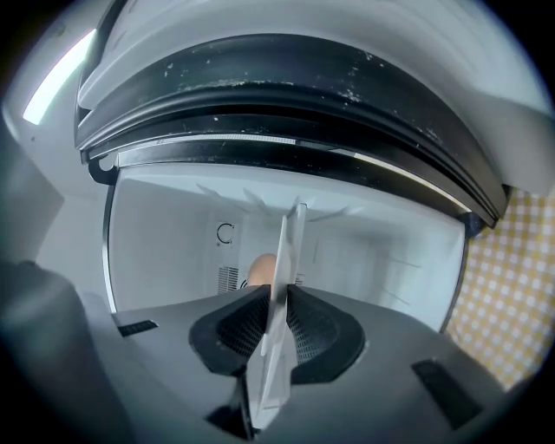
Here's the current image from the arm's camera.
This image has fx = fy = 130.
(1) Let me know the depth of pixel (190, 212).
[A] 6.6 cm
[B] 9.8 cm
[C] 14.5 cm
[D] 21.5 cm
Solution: [D] 21.5 cm
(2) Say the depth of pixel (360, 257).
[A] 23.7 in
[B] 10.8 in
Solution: [B] 10.8 in
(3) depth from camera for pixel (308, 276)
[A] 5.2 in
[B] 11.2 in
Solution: [B] 11.2 in
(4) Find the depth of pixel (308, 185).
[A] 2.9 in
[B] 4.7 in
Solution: [A] 2.9 in
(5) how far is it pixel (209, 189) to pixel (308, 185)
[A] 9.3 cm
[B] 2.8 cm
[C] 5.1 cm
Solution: [A] 9.3 cm
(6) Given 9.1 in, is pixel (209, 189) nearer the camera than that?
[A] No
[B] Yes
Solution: [B] Yes
